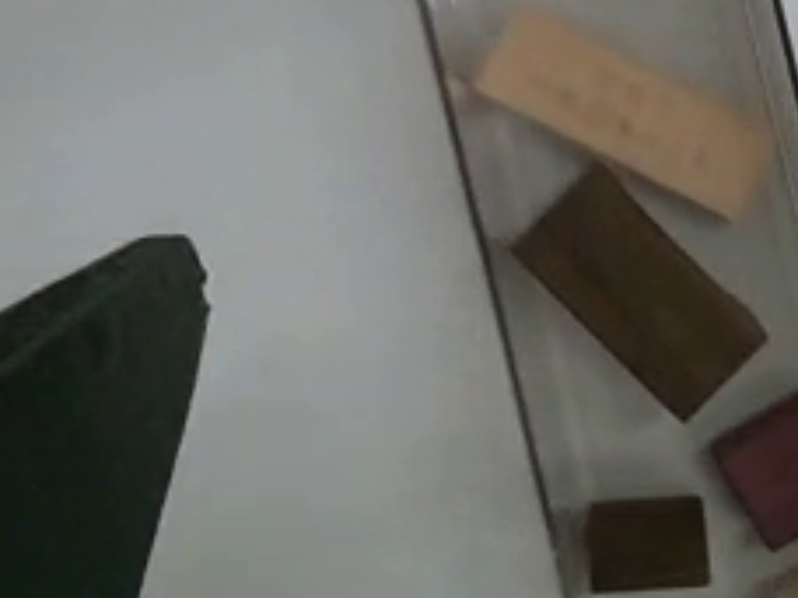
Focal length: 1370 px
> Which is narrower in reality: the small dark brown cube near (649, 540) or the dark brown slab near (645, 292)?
the small dark brown cube
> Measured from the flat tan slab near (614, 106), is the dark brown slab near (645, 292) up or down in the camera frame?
down
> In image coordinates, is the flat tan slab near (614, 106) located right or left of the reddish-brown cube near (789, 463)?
left
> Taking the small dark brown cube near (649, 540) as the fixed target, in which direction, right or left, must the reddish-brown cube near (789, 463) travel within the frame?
left
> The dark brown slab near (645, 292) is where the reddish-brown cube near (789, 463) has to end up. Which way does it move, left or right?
left
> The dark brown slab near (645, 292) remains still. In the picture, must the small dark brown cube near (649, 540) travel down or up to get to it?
up
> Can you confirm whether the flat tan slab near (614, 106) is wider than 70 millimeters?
no
